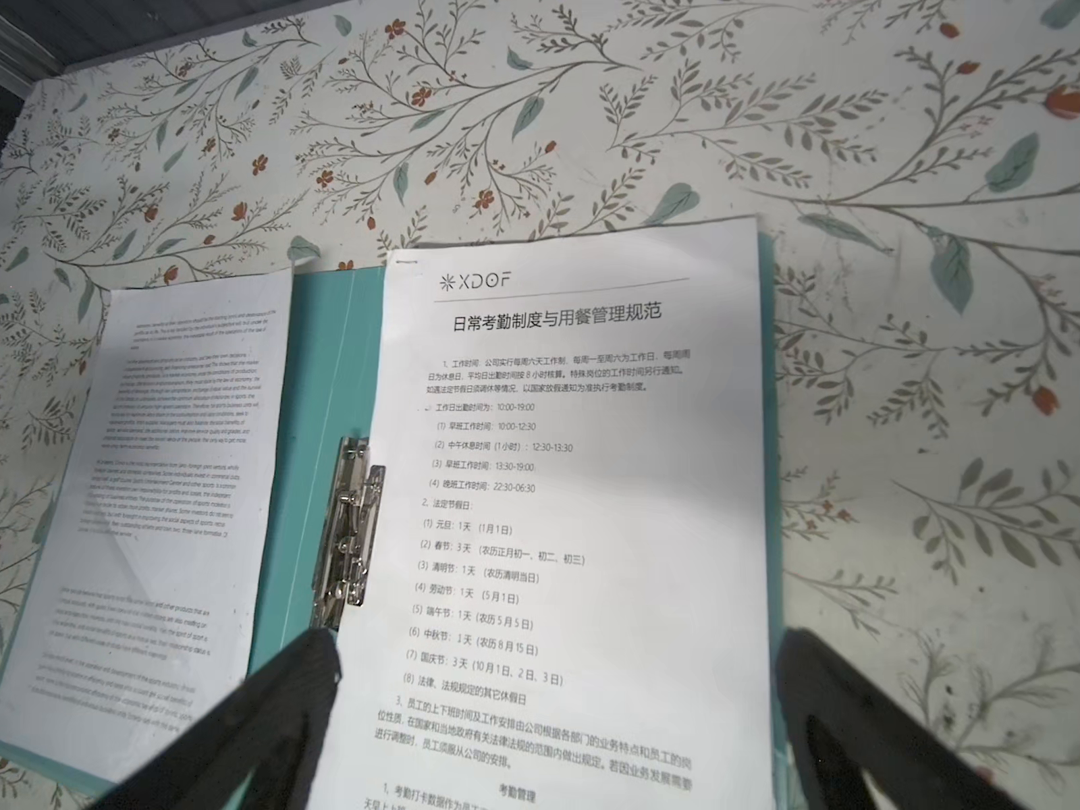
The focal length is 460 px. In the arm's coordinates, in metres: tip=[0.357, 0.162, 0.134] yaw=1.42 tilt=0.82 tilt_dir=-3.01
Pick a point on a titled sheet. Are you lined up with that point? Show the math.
Titled sheet: at (552, 642)
Going straight down, the gripper lands at: (629, 599)
Gap right in the image ≈ -0.036 m
Gap up in the image ≈ -0.018 m
Image right, in the arm's axes = (cos(yaw), sin(yaw)) = (cos(1.42), sin(1.42)) = (0.150, 0.989)
Image up, in the arm's axes = (-sin(yaw), cos(yaw)) = (-0.989, 0.150)
Move = gap right × image right + gap up × image up = -0.036 × (0.150, 0.989) + (-0.018) × (-0.989, 0.150) = (0.012, -0.038) m
Goal = tip + move = (0.357, 0.162) + (0.012, -0.038) = (0.369, 0.124) m
Length of the move = √(0.012² + (-0.038)²) = 0.040 m
Lined up (within 0.02 m)? 0.040 ≥ 0.02, so no
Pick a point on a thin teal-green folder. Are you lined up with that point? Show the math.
Thin teal-green folder: at (336, 308)
Going straight down, the gripper lands at: (629, 599)
Gap right in the image ≈ -0.183 m
Gap up in the image ≈ 0.163 m
Image right, in the arm's axes = (cos(yaw), sin(yaw)) = (cos(1.42), sin(1.42)) = (0.150, 0.989)
Image up, in the arm's axes = (-sin(yaw), cos(yaw)) = (-0.989, 0.150)
Move = gap right × image right + gap up × image up = -0.183 × (0.150, 0.989) + 0.163 × (-0.989, 0.150) = (-0.189, -0.157) m
Goal = tip + move = (0.357, 0.162) + (-0.189, -0.157) = (0.168, 0.005) m
Length of the move = √((-0.189)² + (-0.157)²) = 0.246 m
Lined up (within 0.02 m)? 0.246 ≥ 0.02, so no
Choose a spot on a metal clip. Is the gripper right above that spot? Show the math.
Metal clip: at (359, 479)
Going straight down, the gripper lands at: (629, 599)
Gap right in the image ≈ -0.150 m
Gap up in the image ≈ 0.057 m
Image right, in the arm's axes = (cos(yaw), sin(yaw)) = (cos(1.42), sin(1.42)) = (0.150, 0.989)
Image up, in the arm's axes = (-sin(yaw), cos(yaw)) = (-0.989, 0.150)
Move = gap right × image right + gap up × image up = -0.150 × (0.150, 0.989) + 0.057 × (-0.989, 0.150) = (-0.079, -0.140) m
Goal = tip + move = (0.357, 0.162) + (-0.079, -0.140) = (0.278, 0.022) m
Length of the move = √((-0.079)² + (-0.140)²) = 0.161 m
Lined up (within 0.02 m)? 0.161 ≥ 0.02, so no
